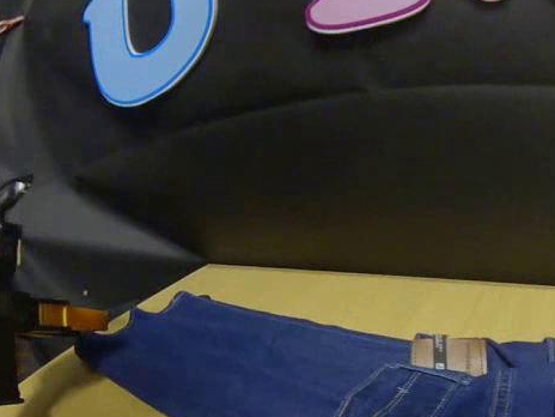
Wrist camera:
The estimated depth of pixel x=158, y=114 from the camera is 53.4 centimetres.
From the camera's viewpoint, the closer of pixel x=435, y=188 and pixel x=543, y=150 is pixel x=543, y=150.
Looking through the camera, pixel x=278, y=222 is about 51.4 centimetres away.
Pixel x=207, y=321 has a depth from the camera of 44.2 centimetres.
